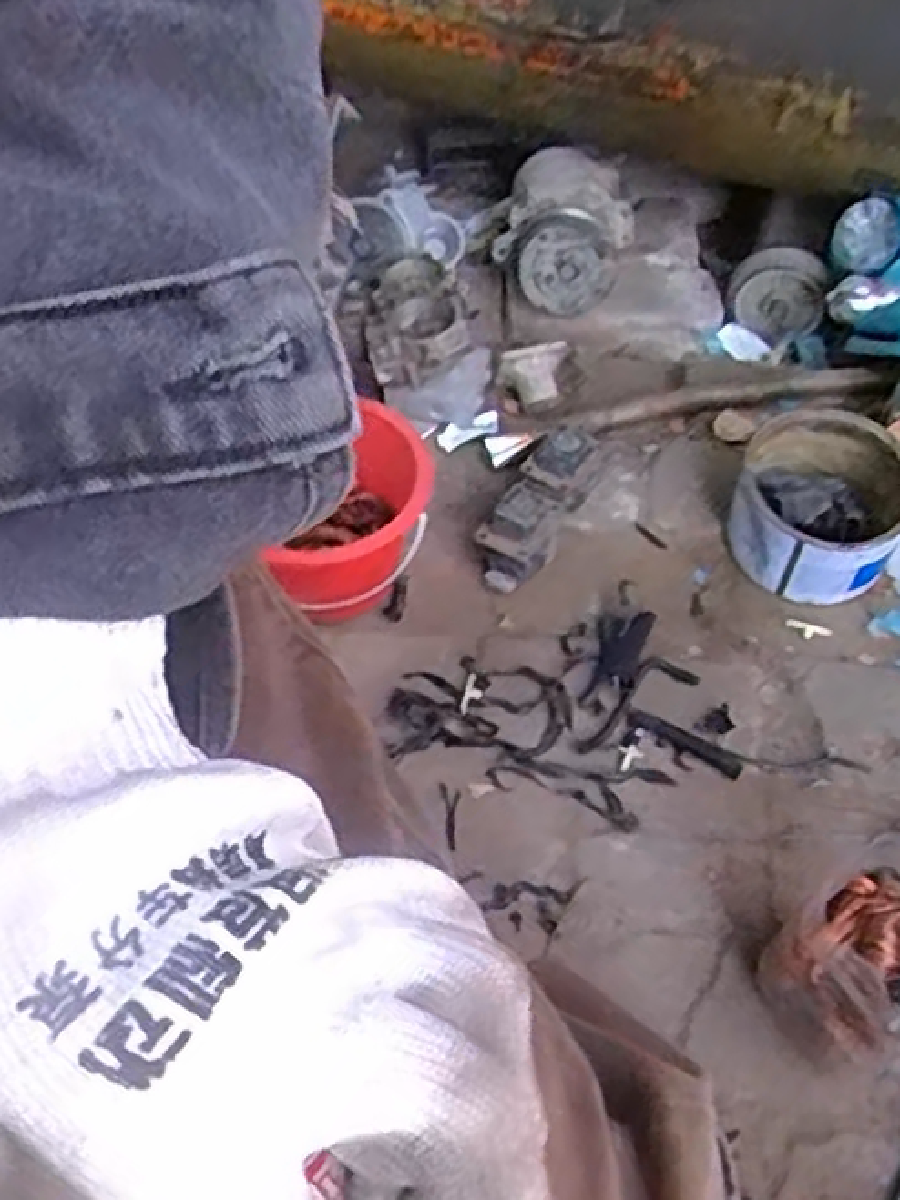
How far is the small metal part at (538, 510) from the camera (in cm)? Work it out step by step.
Edge pixels: (589, 433), (487, 586)
Physical size: about 16.6 cm
Apparent size = sqrt((589 - 487)^2 + (586 - 433)^2) = 184 px
Focal length: about 1040 px
Depth = focal length * physical size / apparent size = 1040 * 16.6 / 184 = 93.8 cm
